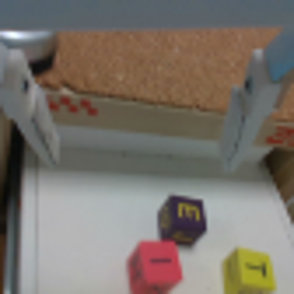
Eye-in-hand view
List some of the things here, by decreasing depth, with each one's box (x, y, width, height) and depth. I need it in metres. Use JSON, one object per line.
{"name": "brown cork board", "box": [38, 28, 242, 84], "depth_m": 0.361}
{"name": "dark purple letter cube", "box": [158, 196, 48, 49], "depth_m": 0.342}
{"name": "yellow letter cube", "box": [224, 248, 52, 46], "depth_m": 0.332}
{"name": "red letter cube", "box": [126, 242, 56, 52], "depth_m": 0.301}
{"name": "silver metal object", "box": [0, 32, 56, 31], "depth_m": 0.263}

